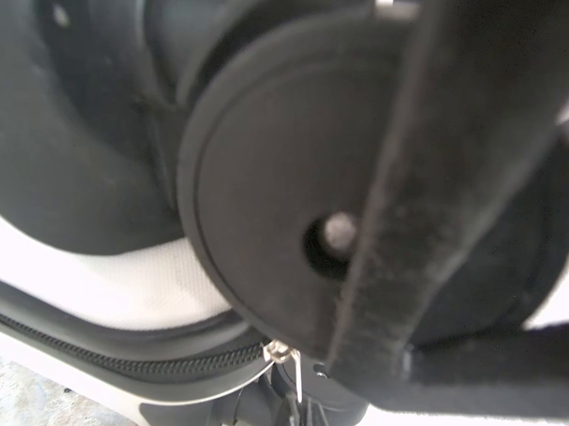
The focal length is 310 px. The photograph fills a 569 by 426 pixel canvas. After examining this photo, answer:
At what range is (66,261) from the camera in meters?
0.079

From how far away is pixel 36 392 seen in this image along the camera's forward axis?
0.193 meters

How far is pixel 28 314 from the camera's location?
0.298 feet

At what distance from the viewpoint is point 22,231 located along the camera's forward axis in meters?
0.068

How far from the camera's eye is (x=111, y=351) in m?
0.092

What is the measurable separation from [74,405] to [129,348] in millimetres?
149

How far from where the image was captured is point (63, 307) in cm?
9.0

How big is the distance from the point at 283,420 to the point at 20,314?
81 millimetres

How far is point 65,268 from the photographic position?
0.080 meters

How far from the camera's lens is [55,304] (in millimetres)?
89

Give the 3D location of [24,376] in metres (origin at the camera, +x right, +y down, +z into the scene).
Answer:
(-0.167, 0.098, 0.200)

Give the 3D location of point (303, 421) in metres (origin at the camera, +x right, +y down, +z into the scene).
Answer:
(0.005, 0.051, 0.077)

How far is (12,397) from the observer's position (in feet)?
0.624

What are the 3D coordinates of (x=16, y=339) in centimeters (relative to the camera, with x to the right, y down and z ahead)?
(-9.1, 4.1, 10.7)
